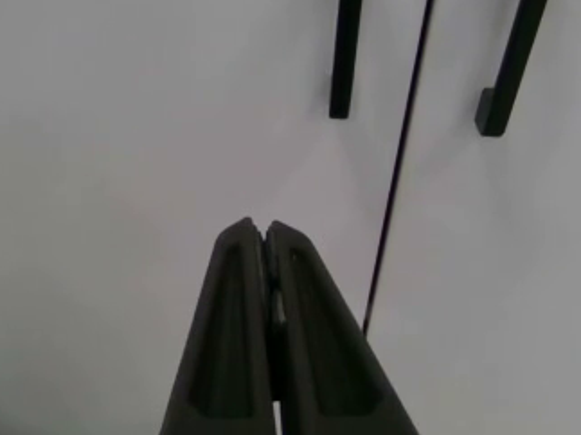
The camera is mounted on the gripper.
Compute the depth of the spot at (117,310) in camera coordinates. I need it in mm. Leave out the unit.
430
Quick one: depth of the spot at (553,356), in mm? Leave out the unit.
403
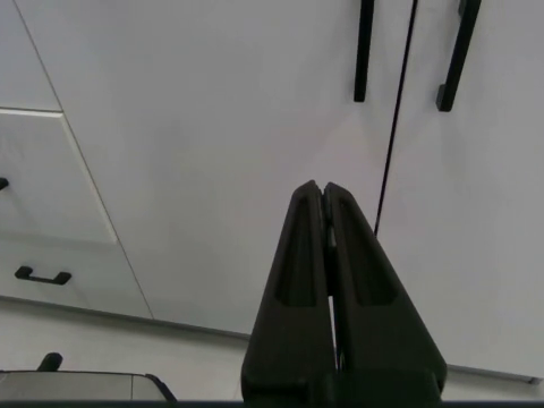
Compute the depth of the spot at (79,207) in camera coordinates. I need it in mm. Leave out the unit.
543
Quick one: depth of the spot at (517,290), in mm? Leave out the unit.
439
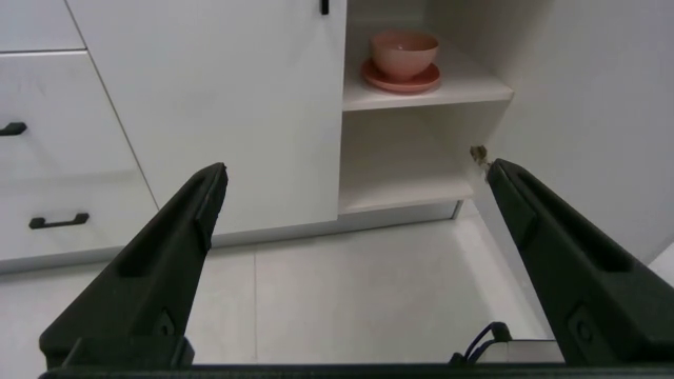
Compute the depth of the spot at (349,244) in camera coordinates. I need it in mm. Leave out the unit.
871
Quick one: depth of the spot at (34,226), in mm? Leave out the unit.
657
